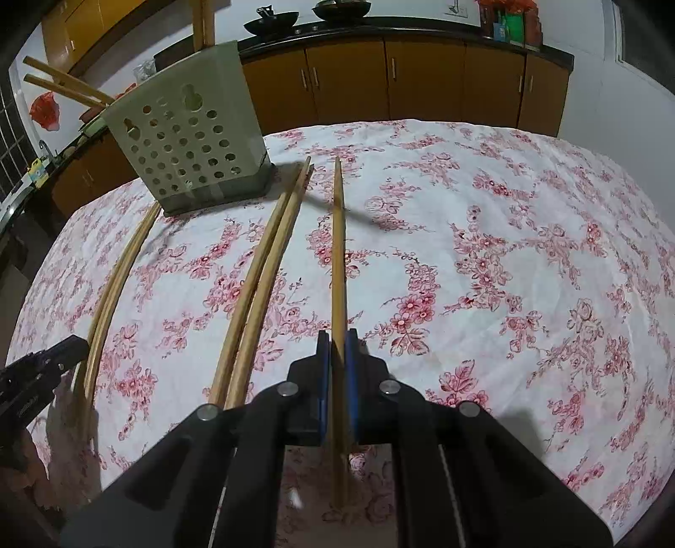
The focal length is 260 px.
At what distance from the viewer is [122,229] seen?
0.247m

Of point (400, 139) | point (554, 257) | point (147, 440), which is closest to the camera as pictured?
point (147, 440)

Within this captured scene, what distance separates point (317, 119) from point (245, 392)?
4.581 ft

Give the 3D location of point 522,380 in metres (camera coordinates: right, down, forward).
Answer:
(0.098, 0.055, 0.101)

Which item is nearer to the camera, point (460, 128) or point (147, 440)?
point (147, 440)

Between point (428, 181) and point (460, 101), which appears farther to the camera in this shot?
point (460, 101)

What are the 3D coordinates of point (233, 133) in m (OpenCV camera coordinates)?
(-0.081, -0.112, 0.172)

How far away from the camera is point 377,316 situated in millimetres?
139

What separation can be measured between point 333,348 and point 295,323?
0.028 metres

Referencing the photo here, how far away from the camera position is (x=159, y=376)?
0.130 meters

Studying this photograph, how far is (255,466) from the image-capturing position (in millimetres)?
48

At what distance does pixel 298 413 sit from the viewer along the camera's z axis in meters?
0.071

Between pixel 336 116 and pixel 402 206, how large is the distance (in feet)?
4.152

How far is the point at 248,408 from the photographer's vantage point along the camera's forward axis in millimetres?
69

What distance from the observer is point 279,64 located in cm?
93.0

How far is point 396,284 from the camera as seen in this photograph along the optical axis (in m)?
0.149

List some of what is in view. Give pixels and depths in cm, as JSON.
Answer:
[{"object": "single chopstick", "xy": [338, 253], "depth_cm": 16.9}]
